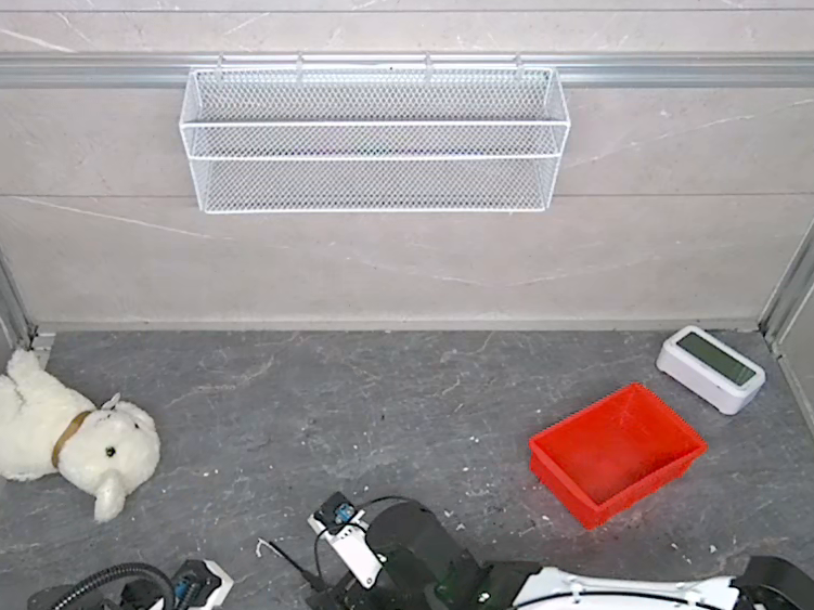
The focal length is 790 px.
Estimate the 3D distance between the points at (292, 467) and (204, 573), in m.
0.398
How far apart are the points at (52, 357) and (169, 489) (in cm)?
33.0
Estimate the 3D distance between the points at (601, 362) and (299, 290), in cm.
47.4
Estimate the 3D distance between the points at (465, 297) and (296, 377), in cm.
29.2
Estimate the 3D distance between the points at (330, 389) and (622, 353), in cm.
45.3
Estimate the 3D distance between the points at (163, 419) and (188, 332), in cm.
17.3
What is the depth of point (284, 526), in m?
1.010
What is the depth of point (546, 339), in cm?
123.0
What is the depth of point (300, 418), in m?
1.123
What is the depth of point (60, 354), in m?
1.209
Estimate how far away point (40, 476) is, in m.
1.026
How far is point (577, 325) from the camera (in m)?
1.269
